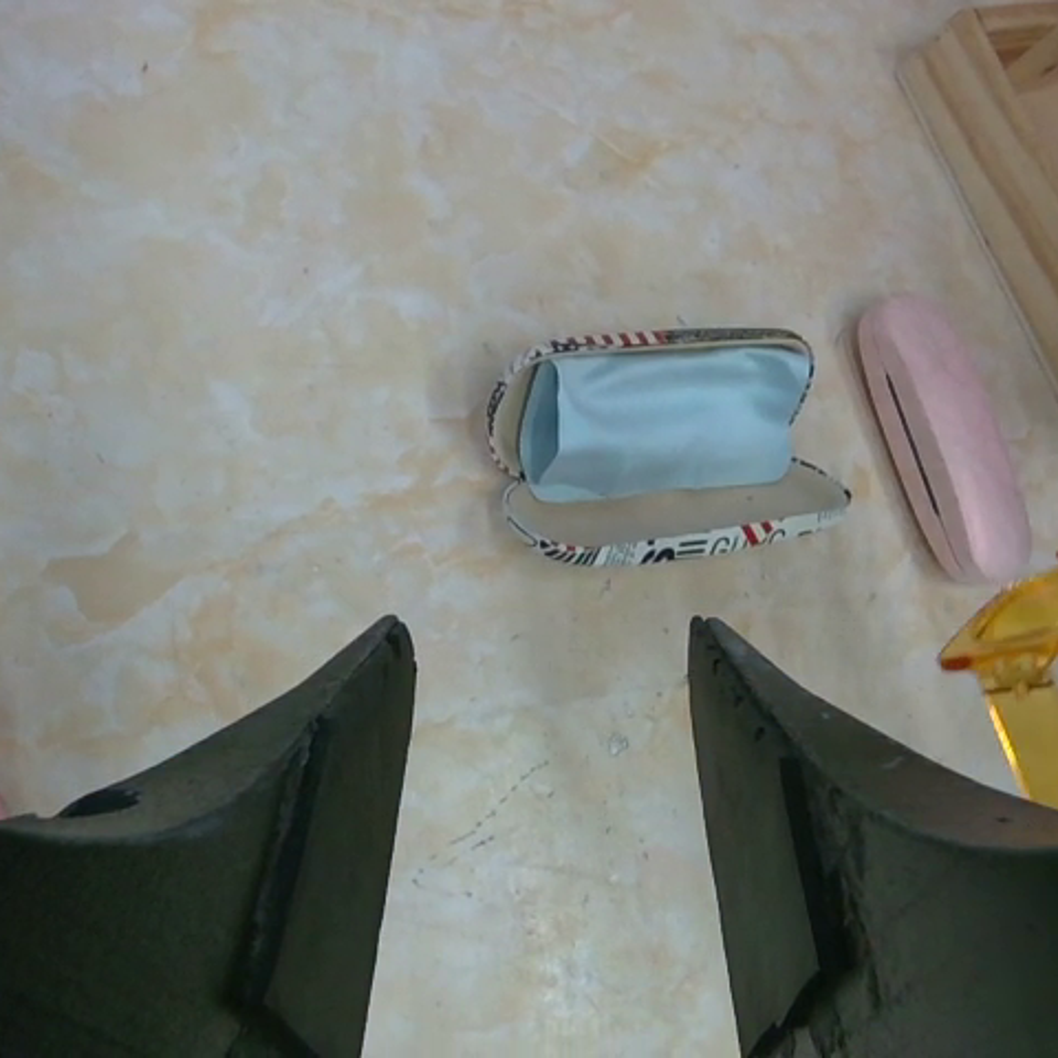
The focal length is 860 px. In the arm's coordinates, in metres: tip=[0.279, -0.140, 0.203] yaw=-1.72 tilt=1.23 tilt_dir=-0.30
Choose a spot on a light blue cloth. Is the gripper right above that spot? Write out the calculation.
Light blue cloth: at (631, 424)
Going straight down, the gripper lands at: (356, 737)
Offset right in the image ≈ 0.096 m
Offset up in the image ≈ 0.127 m
Image right, in the arm's axes = (cos(yaw), sin(yaw)) = (cos(-1.72), sin(-1.72)) = (-0.149, -0.989)
Image up, in the arm's axes = (-sin(yaw), cos(yaw)) = (0.989, -0.149)
Move = offset right · image right + offset up · image up = 0.096 · (-0.149, -0.989) + 0.127 · (0.989, -0.149) = (0.111, -0.114) m
Goal = tip + move = (0.279, -0.140) + (0.111, -0.114) = (0.390, -0.254) m
Distance to move = √(0.111² + (-0.114)²) = 0.159 m
Lined up (within 0.02 m)? 0.159 ≥ 0.02, so no
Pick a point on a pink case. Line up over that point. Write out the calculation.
Pink case: at (924, 384)
Going straight down, the gripper lands at: (356, 737)
Offset right in the image ≈ 0.262 m
Offset up in the image ≈ 0.179 m
Image right, in the arm's axes = (cos(yaw), sin(yaw)) = (cos(-1.72), sin(-1.72)) = (-0.149, -0.989)
Image up, in the arm's axes = (-sin(yaw), cos(yaw)) = (0.989, -0.149)
Move = offset right · image right + offset up · image up = 0.262 · (-0.149, -0.989) + 0.179 · (0.989, -0.149) = (0.138, -0.286) m
Goal = tip + move = (0.279, -0.140) + (0.138, -0.286) = (0.417, -0.426) m
Distance to move = √(0.138² + (-0.286)²) = 0.318 m
Already lined up (within 0.02 m)? 0.318 ≥ 0.02, so no
